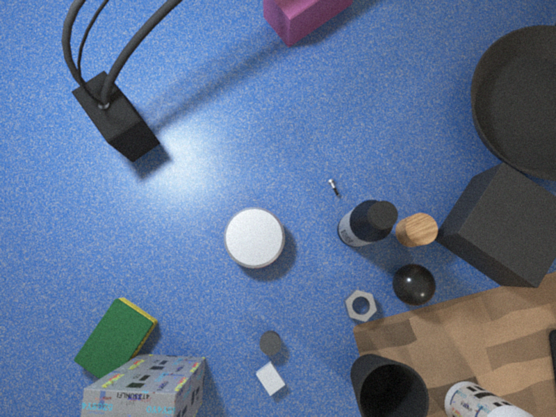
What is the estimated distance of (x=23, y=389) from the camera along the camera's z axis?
20.88 inches

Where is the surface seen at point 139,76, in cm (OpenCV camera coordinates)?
(-21.7, -20.8, 60.7)

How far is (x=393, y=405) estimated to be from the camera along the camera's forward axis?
1.606 ft

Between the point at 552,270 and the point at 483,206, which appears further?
the point at 552,270

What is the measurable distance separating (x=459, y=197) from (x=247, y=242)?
0.322 metres

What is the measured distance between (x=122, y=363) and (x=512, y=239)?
1.736 feet

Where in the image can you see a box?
(148, 388)

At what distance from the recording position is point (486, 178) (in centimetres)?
52.6

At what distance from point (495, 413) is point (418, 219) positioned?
0.785 ft

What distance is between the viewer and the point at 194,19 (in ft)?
2.045

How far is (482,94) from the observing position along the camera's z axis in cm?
60.2

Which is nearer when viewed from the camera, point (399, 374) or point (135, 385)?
point (135, 385)

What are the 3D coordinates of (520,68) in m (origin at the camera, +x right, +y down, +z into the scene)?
(0.383, -0.221, 0.610)

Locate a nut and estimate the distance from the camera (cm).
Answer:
(369,306), 53.6 cm

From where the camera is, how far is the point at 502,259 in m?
0.485

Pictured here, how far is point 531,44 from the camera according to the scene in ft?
1.961

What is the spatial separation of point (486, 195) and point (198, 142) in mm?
408

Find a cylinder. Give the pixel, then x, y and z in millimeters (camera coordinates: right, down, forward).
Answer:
(416, 230), at (188, 30, 524)

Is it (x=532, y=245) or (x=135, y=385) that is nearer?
(x=135, y=385)

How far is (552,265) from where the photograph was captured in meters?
0.564

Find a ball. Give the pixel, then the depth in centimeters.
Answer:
(413, 284), 50.4 centimeters
